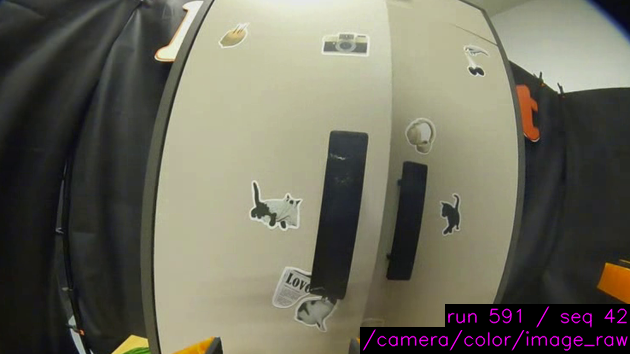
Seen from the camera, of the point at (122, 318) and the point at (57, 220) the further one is the point at (122, 318).
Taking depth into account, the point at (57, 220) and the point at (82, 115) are 32.4 centimetres apart.
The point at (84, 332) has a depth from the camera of 45.8 centimetres.
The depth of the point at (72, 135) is 49.3 centimetres.
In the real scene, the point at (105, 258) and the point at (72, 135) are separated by 39.0 centimetres, point to point.
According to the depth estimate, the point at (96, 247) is 53.0 centimetres from the camera.
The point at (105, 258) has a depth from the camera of 54.0 centimetres.
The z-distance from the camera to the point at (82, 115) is 51.7 centimetres.
